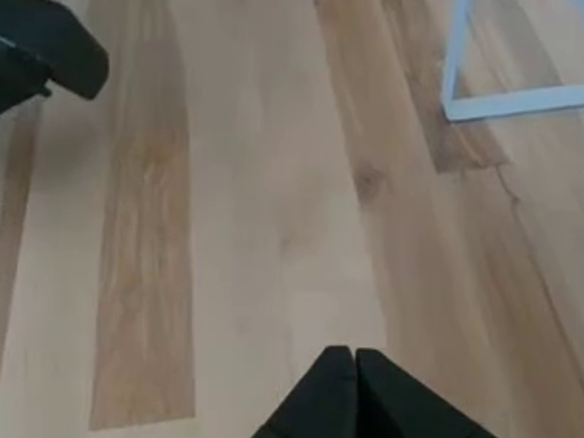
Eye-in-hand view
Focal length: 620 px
Comparing the point at (356, 170) with the point at (387, 50), the nearer to the camera is the point at (356, 170).
The nearer to the camera, of the point at (346, 6) and the point at (333, 383), is the point at (333, 383).
In this image, the depth of the point at (412, 360) is roughly 27.1 centimeters.
The point at (100, 31) is at a depth of 43.5 centimeters.
The point at (367, 152) has a depth from the camera of 34.8 centimeters.
